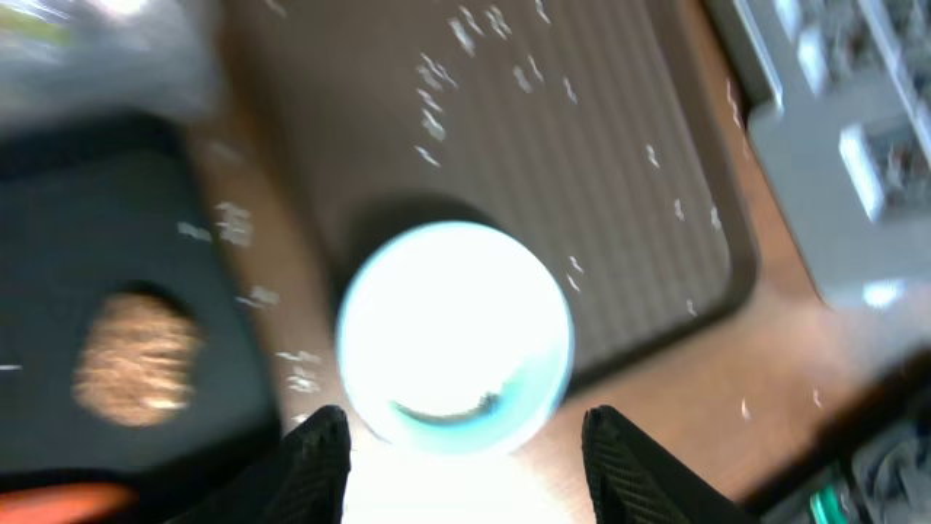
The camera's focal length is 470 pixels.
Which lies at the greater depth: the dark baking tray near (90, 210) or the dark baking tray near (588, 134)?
the dark baking tray near (588, 134)
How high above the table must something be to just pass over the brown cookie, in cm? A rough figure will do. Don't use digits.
two centimetres
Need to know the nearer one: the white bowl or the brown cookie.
the brown cookie
